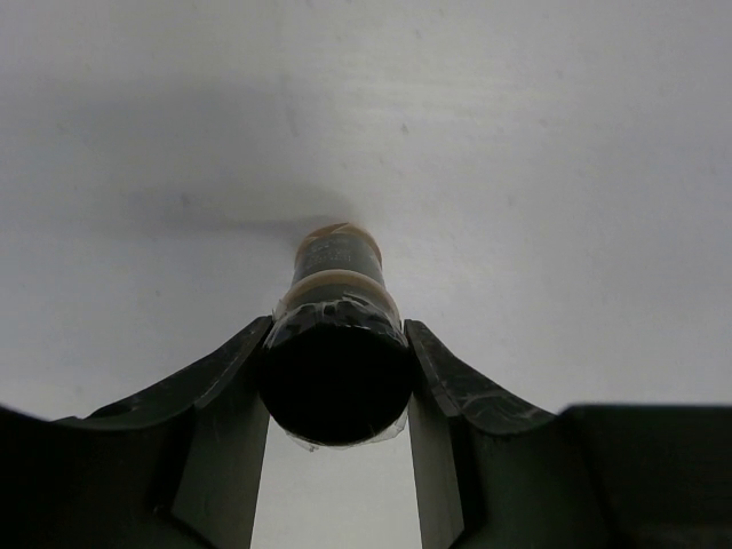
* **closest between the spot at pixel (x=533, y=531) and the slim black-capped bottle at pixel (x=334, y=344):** The spot at pixel (x=533, y=531).
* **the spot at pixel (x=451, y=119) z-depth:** 22.1 cm.
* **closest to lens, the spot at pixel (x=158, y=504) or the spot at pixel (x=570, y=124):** The spot at pixel (x=158, y=504).
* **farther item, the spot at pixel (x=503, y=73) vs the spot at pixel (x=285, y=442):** The spot at pixel (x=285, y=442).
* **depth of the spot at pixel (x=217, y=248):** 23.1 cm.
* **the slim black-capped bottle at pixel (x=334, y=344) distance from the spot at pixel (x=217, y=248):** 14.6 cm.
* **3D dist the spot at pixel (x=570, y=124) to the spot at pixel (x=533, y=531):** 22.7 cm.
